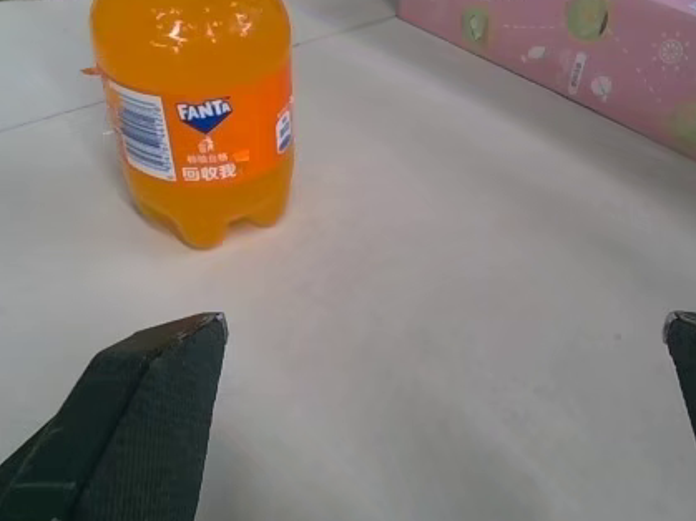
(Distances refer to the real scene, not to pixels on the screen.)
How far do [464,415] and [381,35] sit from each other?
0.23 metres

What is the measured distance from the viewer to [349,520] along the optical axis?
14.9 cm

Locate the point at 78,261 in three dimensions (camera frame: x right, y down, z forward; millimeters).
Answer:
(-86, 0, 215)

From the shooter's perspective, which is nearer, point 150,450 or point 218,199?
point 150,450

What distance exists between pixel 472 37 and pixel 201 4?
0.612 ft

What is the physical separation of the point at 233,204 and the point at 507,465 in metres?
0.11

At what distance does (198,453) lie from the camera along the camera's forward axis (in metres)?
0.09

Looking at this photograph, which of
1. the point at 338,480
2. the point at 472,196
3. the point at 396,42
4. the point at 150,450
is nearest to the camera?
the point at 150,450

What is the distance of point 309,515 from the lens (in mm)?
150

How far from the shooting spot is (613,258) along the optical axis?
219 millimetres

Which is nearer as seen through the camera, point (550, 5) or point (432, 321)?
point (432, 321)

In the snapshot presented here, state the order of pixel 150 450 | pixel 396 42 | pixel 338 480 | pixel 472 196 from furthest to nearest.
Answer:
1. pixel 396 42
2. pixel 472 196
3. pixel 338 480
4. pixel 150 450

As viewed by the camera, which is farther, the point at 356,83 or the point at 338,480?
the point at 356,83

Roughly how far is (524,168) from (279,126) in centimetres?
10.6

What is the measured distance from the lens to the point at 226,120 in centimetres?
18.6

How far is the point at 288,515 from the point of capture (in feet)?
0.49

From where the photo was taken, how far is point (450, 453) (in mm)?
162

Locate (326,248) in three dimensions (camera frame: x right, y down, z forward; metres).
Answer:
(-0.007, -0.004, 0.221)

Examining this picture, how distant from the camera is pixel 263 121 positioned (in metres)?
0.19

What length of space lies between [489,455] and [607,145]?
0.17 metres

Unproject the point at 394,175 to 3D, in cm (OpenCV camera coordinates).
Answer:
(1.8, -3.2, 25.2)

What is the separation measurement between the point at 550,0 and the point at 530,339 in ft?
0.55

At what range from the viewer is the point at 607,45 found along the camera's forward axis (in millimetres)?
273
